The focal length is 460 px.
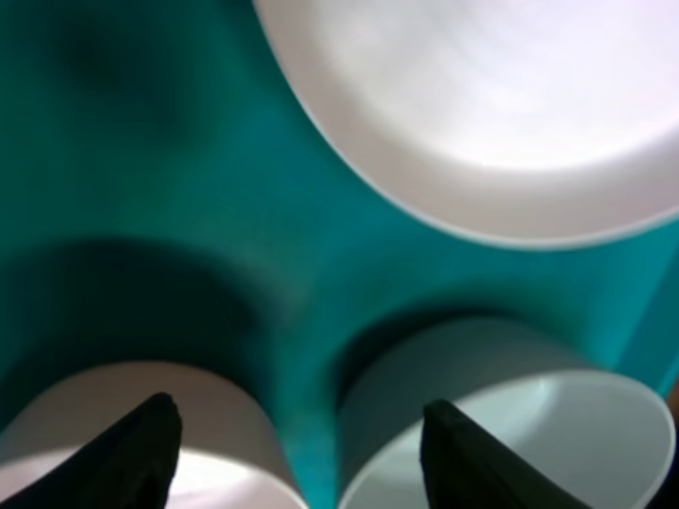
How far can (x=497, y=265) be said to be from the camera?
6.60 inches

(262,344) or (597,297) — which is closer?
(262,344)

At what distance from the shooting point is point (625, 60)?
0.444ft

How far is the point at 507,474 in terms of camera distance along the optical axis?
0.065 meters

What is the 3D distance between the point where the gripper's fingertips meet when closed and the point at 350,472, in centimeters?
6.9

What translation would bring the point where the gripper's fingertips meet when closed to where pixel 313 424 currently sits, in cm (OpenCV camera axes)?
(-0.2, 3.6, 9.2)

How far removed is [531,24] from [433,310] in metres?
0.095

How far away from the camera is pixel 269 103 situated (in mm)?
126

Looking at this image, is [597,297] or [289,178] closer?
[289,178]

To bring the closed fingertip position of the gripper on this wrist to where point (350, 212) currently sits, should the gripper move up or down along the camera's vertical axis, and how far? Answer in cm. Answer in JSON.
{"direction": "up", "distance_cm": 4.7}

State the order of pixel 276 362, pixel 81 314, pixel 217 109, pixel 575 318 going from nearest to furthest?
pixel 217 109 < pixel 81 314 < pixel 276 362 < pixel 575 318

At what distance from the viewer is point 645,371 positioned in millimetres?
203

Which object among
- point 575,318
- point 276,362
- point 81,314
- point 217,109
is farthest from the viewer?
point 575,318

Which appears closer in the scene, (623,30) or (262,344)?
(623,30)

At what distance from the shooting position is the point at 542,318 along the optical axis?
7.30 inches

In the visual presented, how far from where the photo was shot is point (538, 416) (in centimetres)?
20.5

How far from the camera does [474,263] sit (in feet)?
0.543

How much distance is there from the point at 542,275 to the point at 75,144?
161 mm

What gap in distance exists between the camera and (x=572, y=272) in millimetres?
177

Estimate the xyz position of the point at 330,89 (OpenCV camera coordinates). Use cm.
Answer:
(-0.3, -4.3, 11.9)

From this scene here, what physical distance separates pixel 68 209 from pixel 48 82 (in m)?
0.035

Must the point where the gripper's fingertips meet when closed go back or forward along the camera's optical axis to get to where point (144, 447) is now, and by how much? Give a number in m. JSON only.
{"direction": "back", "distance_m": 0.021}

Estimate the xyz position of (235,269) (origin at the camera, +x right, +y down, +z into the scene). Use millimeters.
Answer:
(-34, 5, 147)

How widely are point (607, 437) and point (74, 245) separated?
0.206m

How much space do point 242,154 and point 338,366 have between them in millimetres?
88

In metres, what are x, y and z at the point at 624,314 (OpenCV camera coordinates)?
(0.115, 0.024, 0.194)

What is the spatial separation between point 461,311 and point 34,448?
14.3 cm
